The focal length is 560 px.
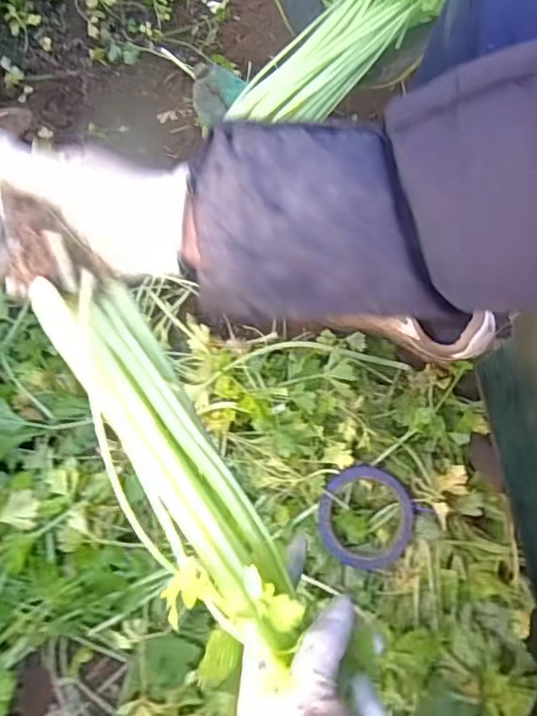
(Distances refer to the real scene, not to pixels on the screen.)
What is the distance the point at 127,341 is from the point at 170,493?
0.289 ft

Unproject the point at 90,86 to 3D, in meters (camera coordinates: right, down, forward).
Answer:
(-0.282, -0.433, 0.830)

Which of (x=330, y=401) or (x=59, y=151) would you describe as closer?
(x=59, y=151)

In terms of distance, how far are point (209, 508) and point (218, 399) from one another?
1.085 feet

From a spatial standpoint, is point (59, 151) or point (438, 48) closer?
point (59, 151)

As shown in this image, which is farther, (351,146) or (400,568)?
(400,568)

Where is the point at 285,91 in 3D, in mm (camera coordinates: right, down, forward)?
(18, -295, 567)

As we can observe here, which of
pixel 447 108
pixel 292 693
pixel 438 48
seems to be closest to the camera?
pixel 447 108

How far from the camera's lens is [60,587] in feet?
2.18

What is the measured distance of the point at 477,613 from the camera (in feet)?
2.08

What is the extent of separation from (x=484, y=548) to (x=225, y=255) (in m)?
0.49

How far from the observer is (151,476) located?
1.120ft

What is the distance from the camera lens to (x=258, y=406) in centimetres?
66.6

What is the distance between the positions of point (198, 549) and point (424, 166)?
241 mm

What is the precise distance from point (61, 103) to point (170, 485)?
0.73m

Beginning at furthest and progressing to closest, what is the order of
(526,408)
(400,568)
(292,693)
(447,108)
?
(400,568), (526,408), (292,693), (447,108)

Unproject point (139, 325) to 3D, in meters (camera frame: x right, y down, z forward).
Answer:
(-0.078, -0.025, 0.354)

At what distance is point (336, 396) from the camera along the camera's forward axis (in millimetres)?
669

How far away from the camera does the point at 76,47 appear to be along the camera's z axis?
32.79 inches

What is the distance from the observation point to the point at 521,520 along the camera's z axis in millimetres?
527

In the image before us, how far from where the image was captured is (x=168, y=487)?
34.4 centimetres

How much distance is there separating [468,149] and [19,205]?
255 mm

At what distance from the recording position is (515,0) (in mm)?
340
